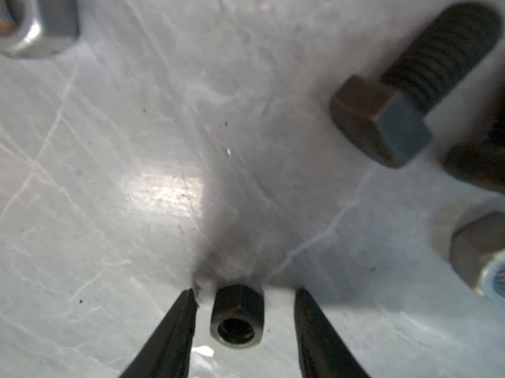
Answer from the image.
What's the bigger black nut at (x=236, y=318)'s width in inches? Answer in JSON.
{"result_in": 0.8}

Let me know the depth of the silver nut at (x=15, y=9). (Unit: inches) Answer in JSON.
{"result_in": 2.2}

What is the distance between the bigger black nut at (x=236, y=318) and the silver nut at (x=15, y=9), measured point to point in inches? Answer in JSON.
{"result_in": 4.5}

